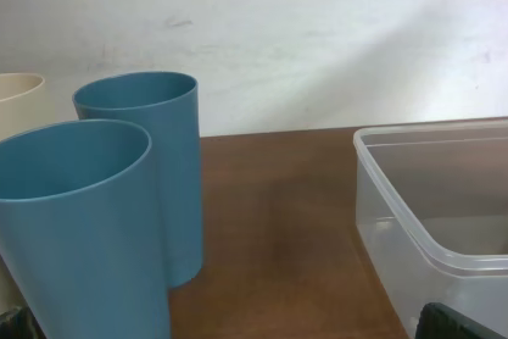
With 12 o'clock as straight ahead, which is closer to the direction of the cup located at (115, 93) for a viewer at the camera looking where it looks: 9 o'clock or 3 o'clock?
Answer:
9 o'clock
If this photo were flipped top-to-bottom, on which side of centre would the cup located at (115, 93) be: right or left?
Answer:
left
